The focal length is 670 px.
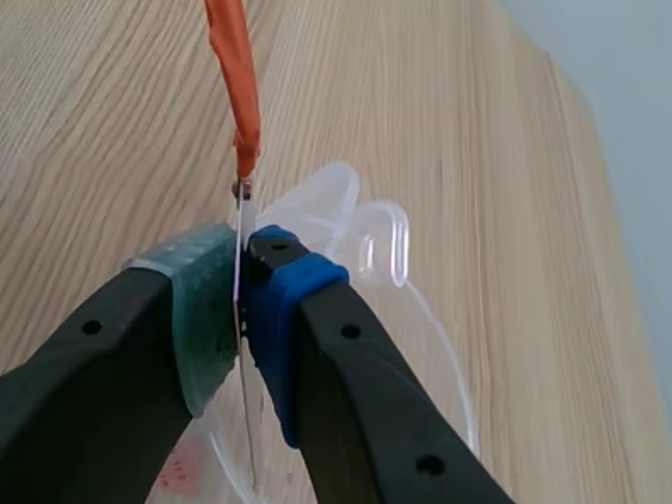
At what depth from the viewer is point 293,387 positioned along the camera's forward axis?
10.6 cm

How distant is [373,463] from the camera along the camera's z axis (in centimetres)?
6.7

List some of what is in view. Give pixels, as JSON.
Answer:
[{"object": "orange strip", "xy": [227, 17]}]

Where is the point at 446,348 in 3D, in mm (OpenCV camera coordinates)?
(59, 51, 360)

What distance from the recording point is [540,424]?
1.288 feet

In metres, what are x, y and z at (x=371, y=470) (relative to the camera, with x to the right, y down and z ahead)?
(0.003, 0.022, 0.067)

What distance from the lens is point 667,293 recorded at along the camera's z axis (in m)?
0.791

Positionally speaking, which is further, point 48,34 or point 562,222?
point 562,222

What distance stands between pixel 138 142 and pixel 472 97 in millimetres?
331

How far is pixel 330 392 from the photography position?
84mm

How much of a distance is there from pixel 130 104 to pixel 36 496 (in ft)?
0.765

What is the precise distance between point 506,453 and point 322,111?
211mm

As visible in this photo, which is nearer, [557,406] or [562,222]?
[557,406]

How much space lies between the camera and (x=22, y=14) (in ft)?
0.850

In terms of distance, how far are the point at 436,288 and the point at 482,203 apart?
108 mm

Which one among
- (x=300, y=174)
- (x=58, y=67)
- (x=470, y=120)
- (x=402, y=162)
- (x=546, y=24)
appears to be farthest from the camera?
(x=546, y=24)

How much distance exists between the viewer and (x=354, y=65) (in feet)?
1.390

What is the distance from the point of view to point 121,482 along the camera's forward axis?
9.1 centimetres
